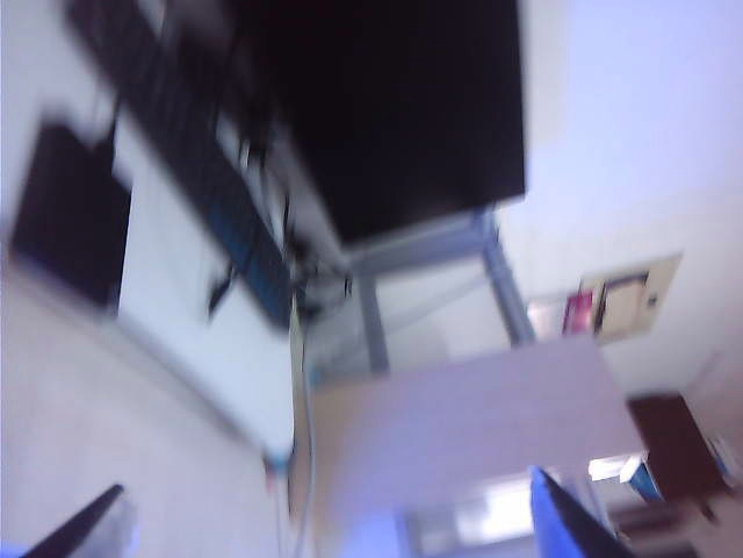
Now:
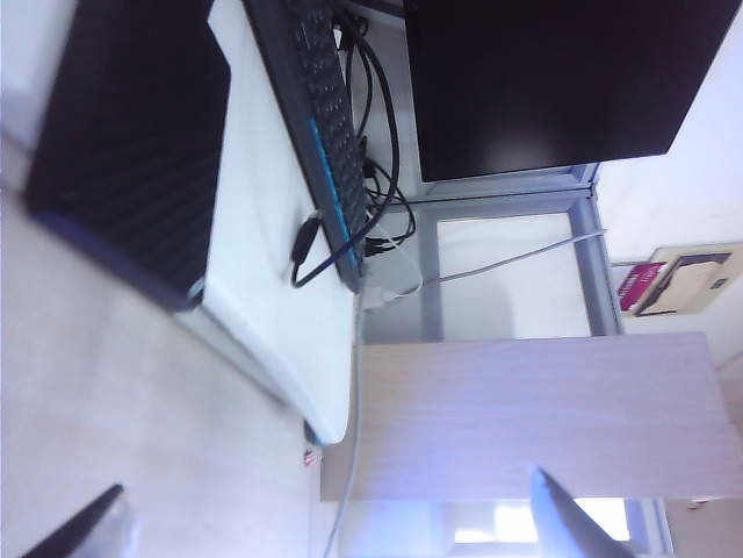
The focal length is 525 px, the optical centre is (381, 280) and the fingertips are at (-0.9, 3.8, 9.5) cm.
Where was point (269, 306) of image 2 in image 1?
[188, 331]
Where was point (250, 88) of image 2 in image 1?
[157, 193]
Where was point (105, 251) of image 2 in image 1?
[49, 274]
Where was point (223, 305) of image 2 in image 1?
[139, 325]
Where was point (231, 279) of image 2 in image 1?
[147, 308]
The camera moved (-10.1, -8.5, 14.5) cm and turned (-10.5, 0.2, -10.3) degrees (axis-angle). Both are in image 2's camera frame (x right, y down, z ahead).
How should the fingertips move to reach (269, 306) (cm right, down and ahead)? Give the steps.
In image 1: (188, 331)
Lens distortion: small
With the camera's turn undone = (188, 331) rotated by (10.5, -0.2, 10.3) degrees = (188, 199)
Parallax in y = 199 - 306 = -107 px
Pixels from centre = 199 - 280 = -81 px
Depth = (focal length * move down - pixels from centre * move ahead) / parallax = (525 * (-8.5) - (-81) * 14.5) / (-107) = (-4462.5 - (-1174.5)) / (-107) = -3288 / (-107) = 30.7 cm
Right of the camera = (x - centre x) * depth / focal length = (269 - 381) * 30.7 / 525 = -6.5 cm
Down from the camera = (y - centre y) * depth / focal length = (306 - 280) * 30.7 / 525 = 1.5 cm
From the fingertips = (right, down, depth) - fingertips = (-6.5, 1.5, 30.7) - (-0.9, 3.8, 9.5) = (-5.6, -2.3, 21.2) cm
If I closed now, would that point be between the fingertips? no
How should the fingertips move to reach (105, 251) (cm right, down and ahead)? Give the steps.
In image 1: (49, 274)
Lens distortion: small
With the camera's turn undone = (49, 274) rotated by (10.5, -0.2, 10.3) degrees = (52, 115)
Parallax in y = 115 - 251 = -136 px
Pixels from centre = 115 - 280 = -165 px
Depth = (focal length * move down - pixels from centre * move ahead) / parallax = (525 * (-8.5) - (-165) * 14.5) / (-136) = (-4462.5 - (-2392.5)) / (-136) = -2070 / (-136) = 15.2 cm
Right of the camera = (x - centre x) * depth / focal length = (105 - 381) * 15.2 / 525 = -8.0 cm
Down from the camera = (y - centre y) * depth / focal length = (251 - 280) * 15.2 / 525 = -0.8 cm
From the fingertips = (right, down, depth) - fingertips = (-8.0, -0.8, 15.2) - (-0.9, 3.8, 9.5) = (-7.1, -4.6, 5.7) cm
If I closed now, would that point be between the fingertips? no
